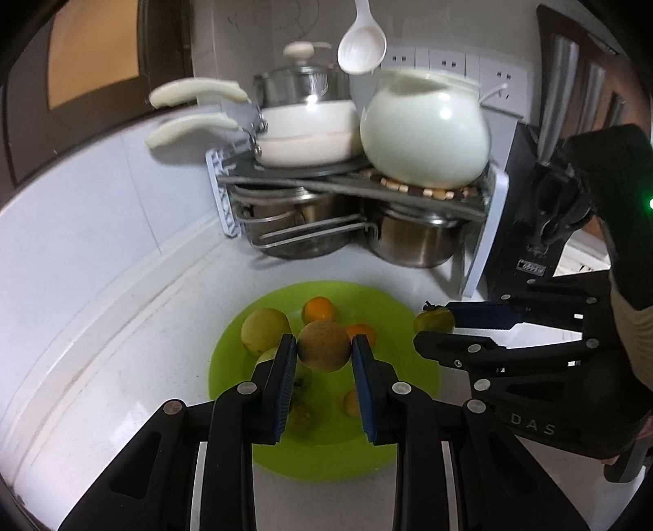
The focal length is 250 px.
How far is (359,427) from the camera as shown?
0.184 metres

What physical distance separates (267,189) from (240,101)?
0.133 meters

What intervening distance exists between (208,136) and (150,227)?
0.174 metres

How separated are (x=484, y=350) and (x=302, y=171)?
0.911ft

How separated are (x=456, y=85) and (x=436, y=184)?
109 mm

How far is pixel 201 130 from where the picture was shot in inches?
12.52

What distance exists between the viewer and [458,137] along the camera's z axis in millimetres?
185

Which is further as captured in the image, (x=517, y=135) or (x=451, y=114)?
(x=517, y=135)

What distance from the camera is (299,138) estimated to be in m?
0.277

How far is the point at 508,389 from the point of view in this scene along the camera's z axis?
2.94 inches

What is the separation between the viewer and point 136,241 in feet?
0.947

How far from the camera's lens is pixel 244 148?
1.226 ft

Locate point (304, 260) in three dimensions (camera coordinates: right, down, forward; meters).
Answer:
(-0.030, -0.024, 0.377)

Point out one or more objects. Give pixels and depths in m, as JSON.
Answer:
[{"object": "metal rack", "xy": [347, 184], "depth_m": 0.269}, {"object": "large white jar", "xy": [425, 131], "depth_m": 0.191}, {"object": "lime-green plate", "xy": [392, 311], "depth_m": 0.267}, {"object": "brown round fruit", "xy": [323, 345], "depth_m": 0.115}]

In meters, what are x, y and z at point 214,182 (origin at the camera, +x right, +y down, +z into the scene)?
(-0.172, -0.149, 0.350)

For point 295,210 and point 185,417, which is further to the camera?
point 295,210

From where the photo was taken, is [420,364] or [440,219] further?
[440,219]

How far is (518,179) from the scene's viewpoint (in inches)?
8.10
